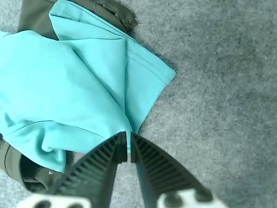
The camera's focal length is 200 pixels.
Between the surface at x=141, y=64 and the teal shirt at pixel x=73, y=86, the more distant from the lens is the surface at x=141, y=64.
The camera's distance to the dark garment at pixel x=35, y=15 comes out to 20.3 cm.
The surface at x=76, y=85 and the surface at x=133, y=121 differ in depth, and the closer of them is the surface at x=76, y=85.
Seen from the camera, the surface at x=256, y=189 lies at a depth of 25.7 cm.
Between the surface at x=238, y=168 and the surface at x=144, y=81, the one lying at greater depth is the surface at x=238, y=168.
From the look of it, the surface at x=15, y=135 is 19.1 cm from the camera.
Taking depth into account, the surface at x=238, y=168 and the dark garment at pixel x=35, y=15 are 29.2 cm apart.
